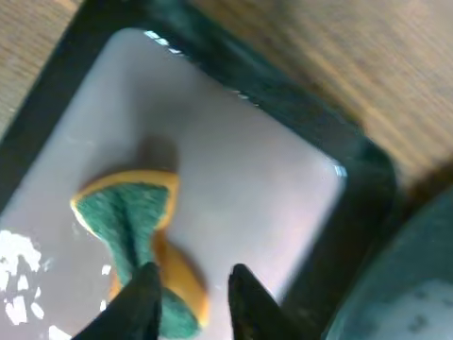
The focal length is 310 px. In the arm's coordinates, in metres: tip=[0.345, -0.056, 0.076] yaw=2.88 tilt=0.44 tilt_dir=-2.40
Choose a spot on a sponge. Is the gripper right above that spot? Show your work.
Sponge: pixel (130, 212)
Spot straight below the gripper: (159, 221)
Gap right in the image ≈ -0.015 m
Gap up in the image ≈ 0.005 m
Image right, in the arm's axes = (cos(yaw), sin(yaw)) = (cos(2.88), sin(2.88)) = (-0.966, 0.259)
Image up, in the arm's axes = (-sin(yaw), cos(yaw)) = (-0.259, -0.966)
Move = gap right × image right + gap up × image up = -0.015 × (-0.966, 0.259) + 0.005 × (-0.259, -0.966) = (0.013, -0.009) m
Goal = tip + move = (0.345, -0.056) + (0.013, -0.009) = (0.358, -0.065) m
Length of the move = √(0.013² + (-0.009)²) = 0.016 m
Lined up (within 0.02 m)? 0.016 < 0.02, so yes
